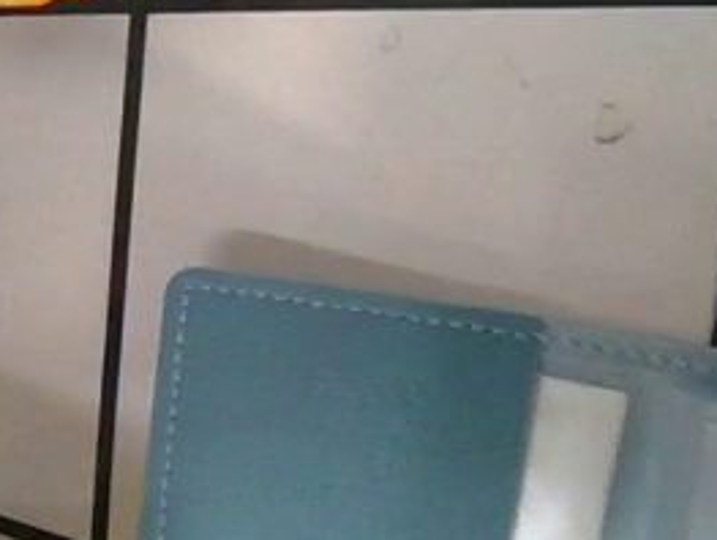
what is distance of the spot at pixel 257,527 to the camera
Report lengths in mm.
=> 164 mm
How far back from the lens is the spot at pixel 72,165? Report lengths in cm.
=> 19.3 cm
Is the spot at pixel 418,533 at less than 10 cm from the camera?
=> no
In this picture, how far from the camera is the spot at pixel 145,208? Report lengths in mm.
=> 185 mm
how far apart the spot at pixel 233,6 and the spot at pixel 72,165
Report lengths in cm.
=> 4.2 cm
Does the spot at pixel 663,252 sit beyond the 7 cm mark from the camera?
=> yes
